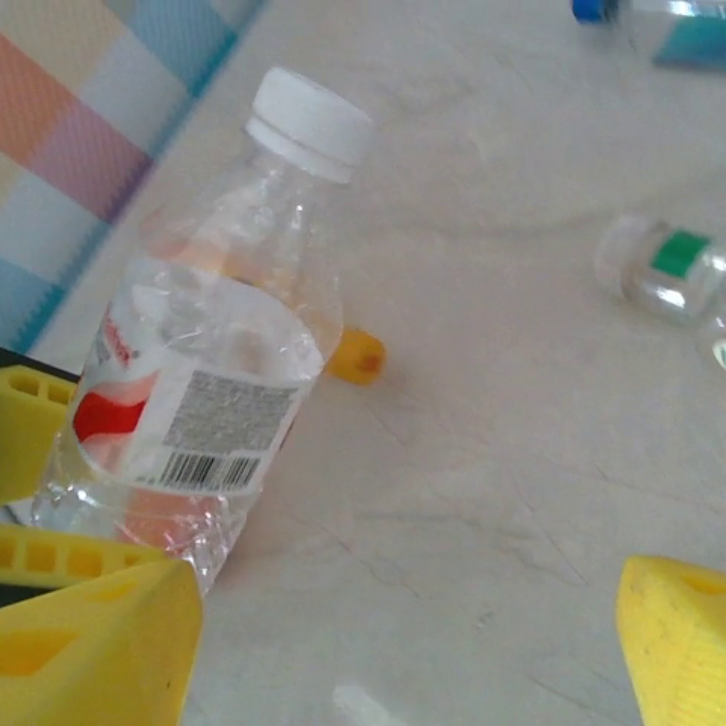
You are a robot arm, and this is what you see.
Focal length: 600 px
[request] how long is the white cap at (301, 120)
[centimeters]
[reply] 3.1 cm
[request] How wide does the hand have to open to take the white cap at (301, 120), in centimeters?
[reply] 2.0 cm
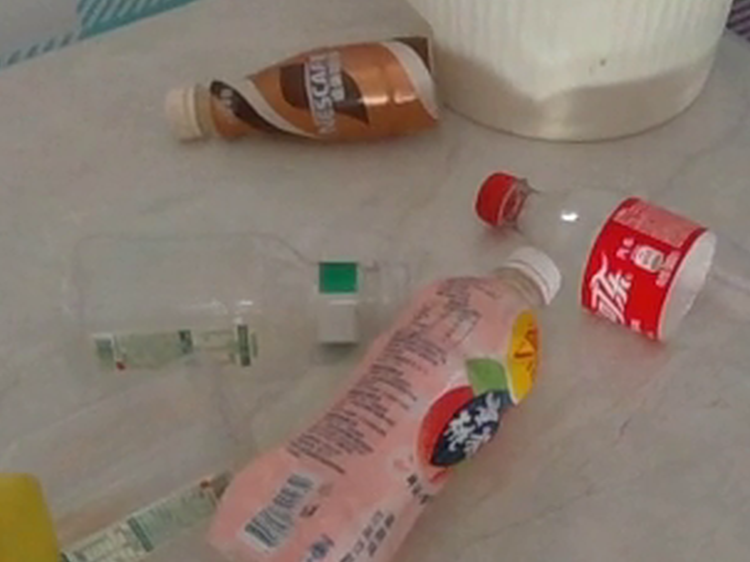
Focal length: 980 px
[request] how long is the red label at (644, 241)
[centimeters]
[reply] 6.2 cm
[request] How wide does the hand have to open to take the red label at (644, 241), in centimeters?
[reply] 4.4 cm
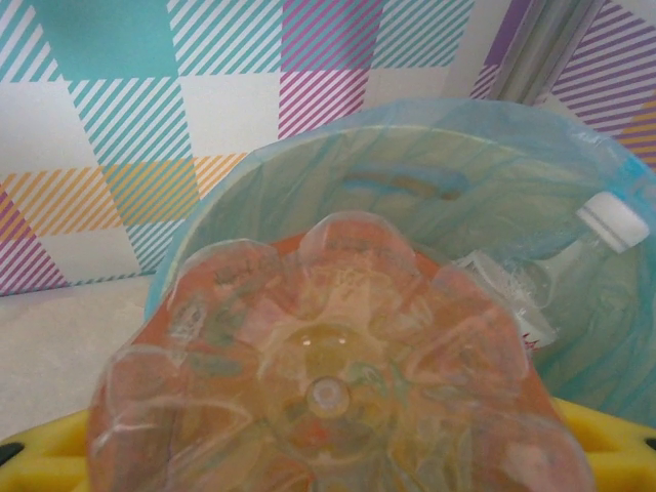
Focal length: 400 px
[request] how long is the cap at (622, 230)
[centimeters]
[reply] 3.0 cm
